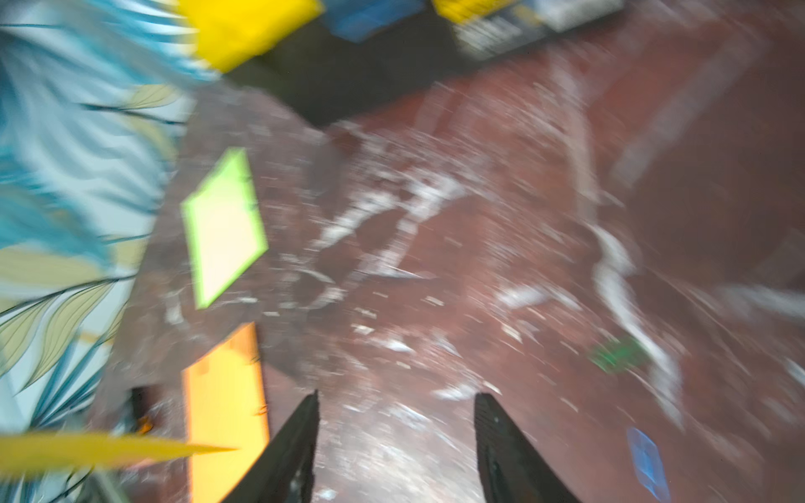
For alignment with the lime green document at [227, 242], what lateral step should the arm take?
26.2 cm left
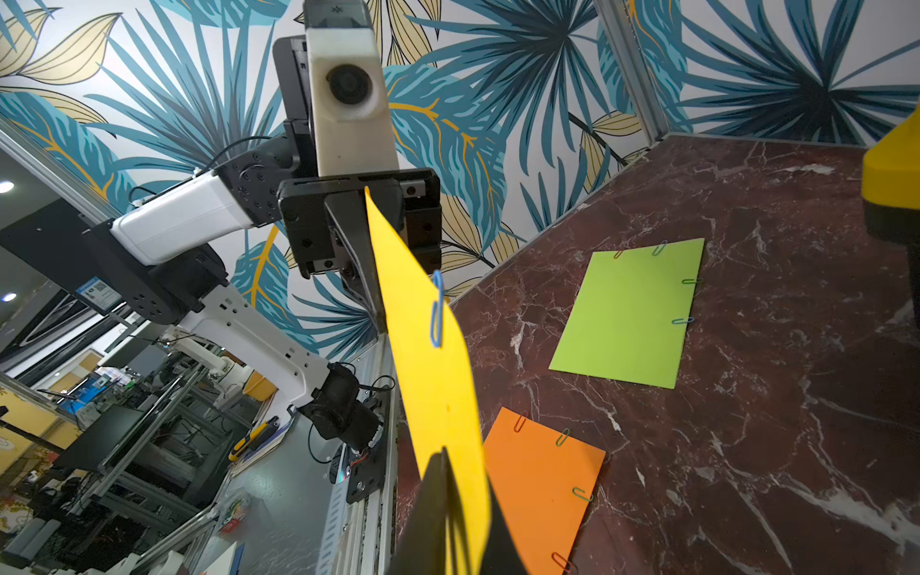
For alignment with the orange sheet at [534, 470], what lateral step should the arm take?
9.0 cm right
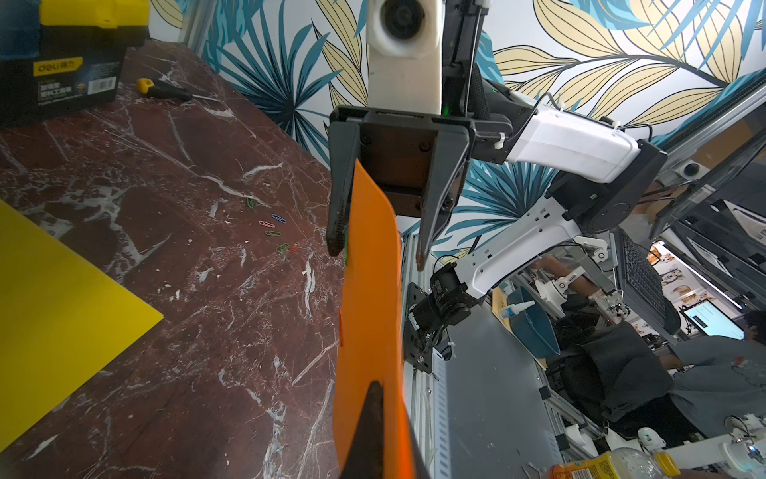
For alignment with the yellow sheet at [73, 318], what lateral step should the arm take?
28.4 cm left
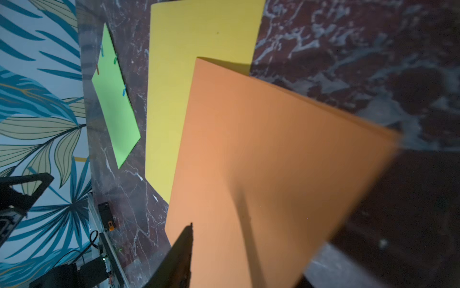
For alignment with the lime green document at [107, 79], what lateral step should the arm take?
23.3 cm left
